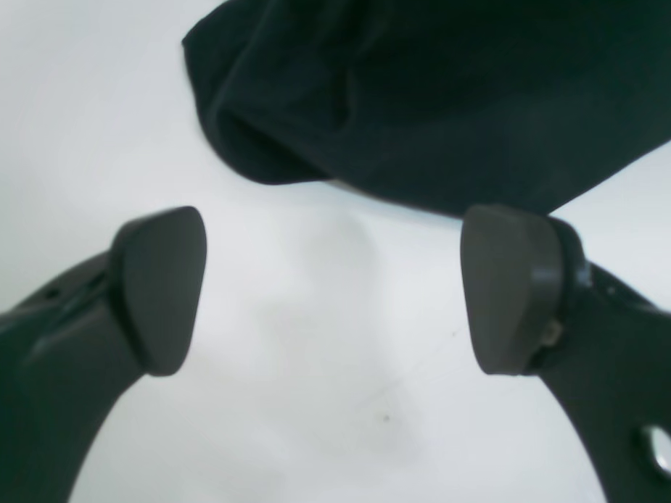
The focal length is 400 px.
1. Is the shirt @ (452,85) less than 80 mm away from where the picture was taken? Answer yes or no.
No
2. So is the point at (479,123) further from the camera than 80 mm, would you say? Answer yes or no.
Yes
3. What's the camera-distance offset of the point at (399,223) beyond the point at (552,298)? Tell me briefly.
Estimated 95 mm.
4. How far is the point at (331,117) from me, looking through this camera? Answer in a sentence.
I'd say 181 mm.
